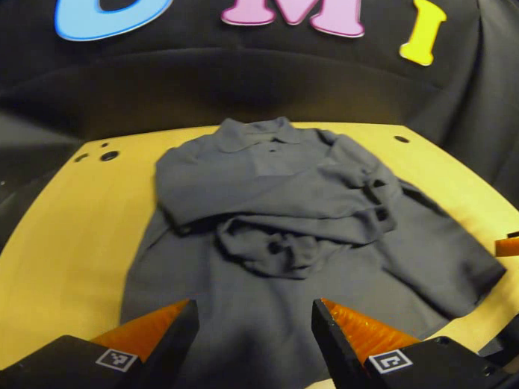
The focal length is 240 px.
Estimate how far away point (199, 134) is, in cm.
59.2
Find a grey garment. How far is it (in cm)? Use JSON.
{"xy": [289, 225], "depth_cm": 26.6}
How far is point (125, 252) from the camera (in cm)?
27.8
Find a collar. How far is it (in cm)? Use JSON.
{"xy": [236, 136], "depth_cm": 51.6}
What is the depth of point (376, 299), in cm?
21.6
